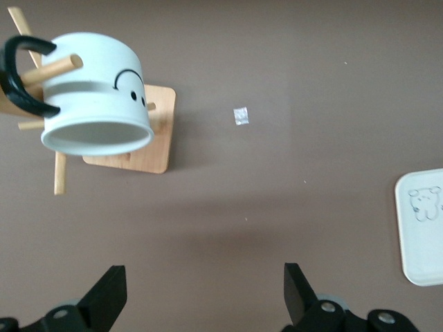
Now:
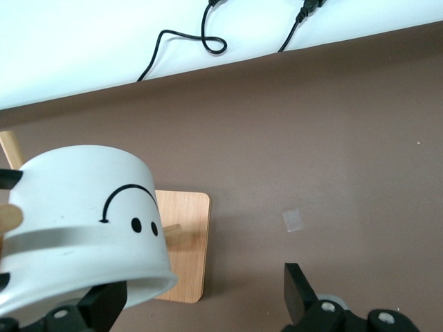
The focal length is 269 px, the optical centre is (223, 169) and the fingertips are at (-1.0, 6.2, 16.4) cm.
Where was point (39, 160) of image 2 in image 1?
[67, 39]
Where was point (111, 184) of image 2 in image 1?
[119, 66]
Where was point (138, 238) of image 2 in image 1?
[134, 103]
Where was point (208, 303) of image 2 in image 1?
[171, 176]
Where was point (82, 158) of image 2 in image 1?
[98, 43]
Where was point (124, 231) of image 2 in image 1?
[126, 97]
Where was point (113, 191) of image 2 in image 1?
[120, 71]
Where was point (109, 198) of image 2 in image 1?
[117, 75]
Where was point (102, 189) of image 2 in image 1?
[113, 68]
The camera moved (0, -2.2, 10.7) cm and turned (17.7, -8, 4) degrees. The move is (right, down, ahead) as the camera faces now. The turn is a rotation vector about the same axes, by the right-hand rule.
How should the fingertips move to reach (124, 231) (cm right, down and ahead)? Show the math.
In image 1: (126, 97)
Lens distortion: small
Without the rotation = (126, 97) rotated by (-17.7, 8, -4) degrees = (167, 188)
Shift in x = 167 - 124 = 43 px
Pixels from centre = 167 - 223 = -56 px
Depth = (focal length * move right - pixels from centre * move ahead) / shift = (269 * 0 - (-56) * 10.7) / 43 = (0 - (-599.2)) / 43 = 599.2 / 43 = 13.9 cm
Right of the camera = (x - centre x) * depth / focal length = (124 - 223) * 13.9 / 269 = -5.1 cm
Down from the camera = (y - centre y) * depth / focal length = (231 - 169) * 13.9 / 269 = 3.2 cm
Offset = (right, down, depth) - fingertips = (-5.1, 3.2, 13.9) - (-1.0, 6.2, 16.4) = (-4.1, -3.0, -2.5) cm
Between the fingers? no
